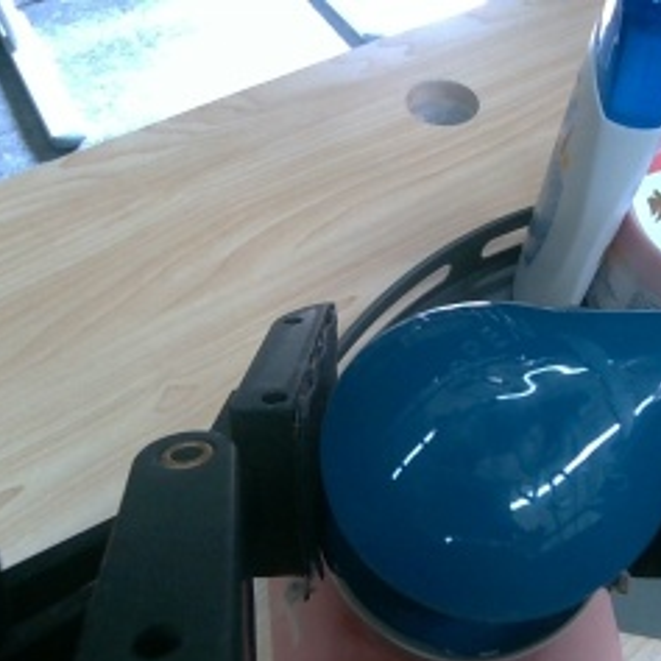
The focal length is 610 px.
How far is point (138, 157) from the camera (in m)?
0.374
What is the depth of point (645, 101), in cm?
19.6
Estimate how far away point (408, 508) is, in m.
0.071
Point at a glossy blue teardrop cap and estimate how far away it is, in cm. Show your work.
Pixel: (525, 419)
Edges: (545, 310), (545, 614)
Size in the image = 614 - 310 = 304 px
Physical size ≈ 3.9 cm
Depth = focal length · physical size / size in the image = 610 · 3.9 / 304 = 7.8 cm
